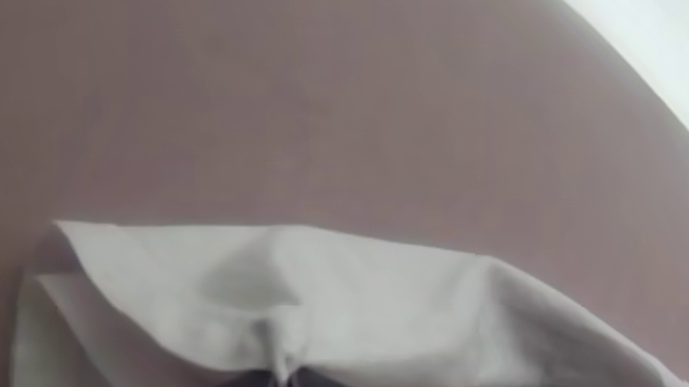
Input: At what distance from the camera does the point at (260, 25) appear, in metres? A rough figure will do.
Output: About 0.21 m
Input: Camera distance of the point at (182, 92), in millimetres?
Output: About 193 mm
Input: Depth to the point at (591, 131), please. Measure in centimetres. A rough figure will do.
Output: About 33 cm
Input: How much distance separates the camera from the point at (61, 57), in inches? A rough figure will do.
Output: About 7 in
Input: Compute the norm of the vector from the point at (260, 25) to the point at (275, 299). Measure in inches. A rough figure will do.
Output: About 4 in
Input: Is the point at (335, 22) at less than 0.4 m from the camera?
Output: Yep
